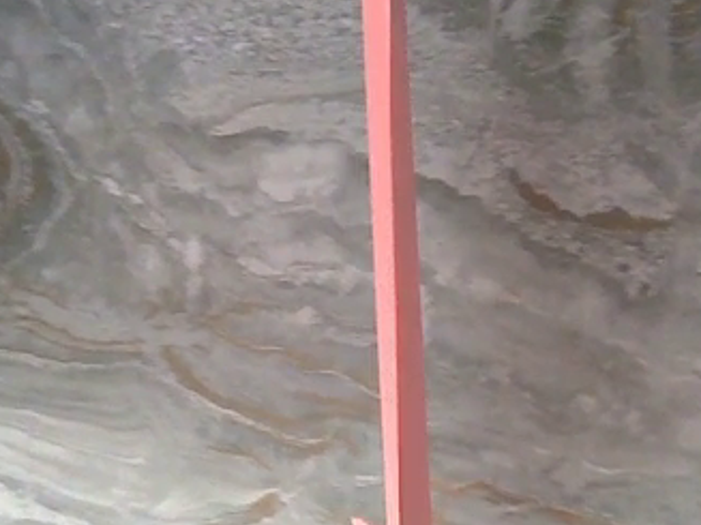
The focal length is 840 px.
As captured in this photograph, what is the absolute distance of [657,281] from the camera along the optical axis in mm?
194

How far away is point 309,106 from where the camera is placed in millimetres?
221

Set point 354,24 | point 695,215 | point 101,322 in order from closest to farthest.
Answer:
point 695,215 < point 354,24 < point 101,322

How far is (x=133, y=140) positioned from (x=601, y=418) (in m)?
0.14

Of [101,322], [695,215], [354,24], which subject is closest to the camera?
[695,215]

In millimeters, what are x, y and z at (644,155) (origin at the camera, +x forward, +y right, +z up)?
(196, 70, 25)

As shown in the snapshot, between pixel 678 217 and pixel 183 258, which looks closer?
pixel 678 217

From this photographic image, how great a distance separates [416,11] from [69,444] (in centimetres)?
15.3

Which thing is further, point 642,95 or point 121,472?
point 121,472

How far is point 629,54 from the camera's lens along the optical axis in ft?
0.65

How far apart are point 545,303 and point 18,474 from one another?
159 millimetres

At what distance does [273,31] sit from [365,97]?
32mm

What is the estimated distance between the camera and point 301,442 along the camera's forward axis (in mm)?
220

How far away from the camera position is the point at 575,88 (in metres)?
0.20

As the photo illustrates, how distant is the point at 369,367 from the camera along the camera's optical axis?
0.707 ft

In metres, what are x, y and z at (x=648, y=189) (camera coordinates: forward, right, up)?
(0.195, 0.071, 0.017)

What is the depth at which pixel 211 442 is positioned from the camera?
228 mm

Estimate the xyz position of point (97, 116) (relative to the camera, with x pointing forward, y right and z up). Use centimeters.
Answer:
(24.0, -7.1, 4.1)

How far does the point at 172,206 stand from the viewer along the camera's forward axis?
0.23 metres

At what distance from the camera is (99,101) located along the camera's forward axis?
0.24 metres

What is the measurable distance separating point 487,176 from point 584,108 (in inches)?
1.12

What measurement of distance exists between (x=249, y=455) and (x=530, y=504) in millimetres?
75

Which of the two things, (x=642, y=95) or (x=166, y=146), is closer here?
(x=642, y=95)
